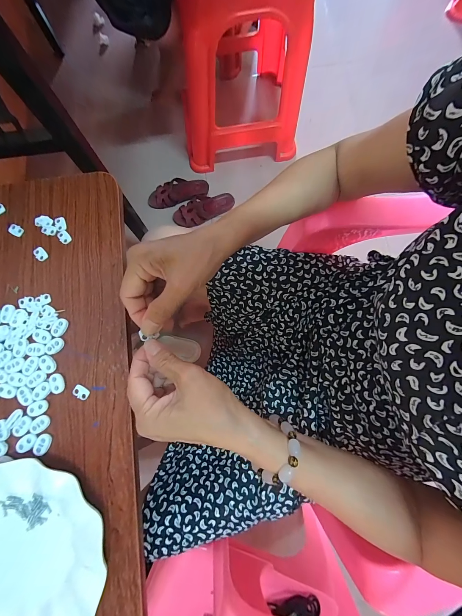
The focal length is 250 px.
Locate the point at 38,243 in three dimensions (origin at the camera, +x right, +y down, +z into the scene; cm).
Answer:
(-25.2, -8.5, 30.7)

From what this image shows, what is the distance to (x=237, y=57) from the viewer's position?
0.904 meters

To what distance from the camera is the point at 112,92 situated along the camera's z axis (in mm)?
954

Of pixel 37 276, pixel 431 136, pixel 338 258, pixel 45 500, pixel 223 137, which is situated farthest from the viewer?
pixel 223 137

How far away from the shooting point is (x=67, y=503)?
26.2 cm

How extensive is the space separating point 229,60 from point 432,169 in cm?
111.0

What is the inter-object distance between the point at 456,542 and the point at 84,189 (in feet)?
1.724

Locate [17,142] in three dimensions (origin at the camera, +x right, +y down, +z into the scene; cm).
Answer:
(-33.2, -25.7, 35.8)

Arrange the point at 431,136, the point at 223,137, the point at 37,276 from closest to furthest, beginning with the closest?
the point at 431,136 < the point at 37,276 < the point at 223,137

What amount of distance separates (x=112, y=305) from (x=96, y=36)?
135.4cm

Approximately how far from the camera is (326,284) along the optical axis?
1.357 feet

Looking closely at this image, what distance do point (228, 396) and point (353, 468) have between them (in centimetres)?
15.7

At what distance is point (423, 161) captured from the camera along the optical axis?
0.681ft

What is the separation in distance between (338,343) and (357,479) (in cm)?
15.2

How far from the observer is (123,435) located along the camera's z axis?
0.280 m

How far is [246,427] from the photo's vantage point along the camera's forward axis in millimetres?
208

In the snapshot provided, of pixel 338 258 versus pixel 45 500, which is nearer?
pixel 45 500

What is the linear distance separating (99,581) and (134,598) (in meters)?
0.045

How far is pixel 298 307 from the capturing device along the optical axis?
41.3 centimetres

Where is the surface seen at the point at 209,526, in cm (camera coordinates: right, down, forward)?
(-3.3, 31.6, 36.4)

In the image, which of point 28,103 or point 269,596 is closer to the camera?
point 28,103

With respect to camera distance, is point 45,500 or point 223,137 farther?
point 223,137

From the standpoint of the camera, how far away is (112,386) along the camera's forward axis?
0.288m
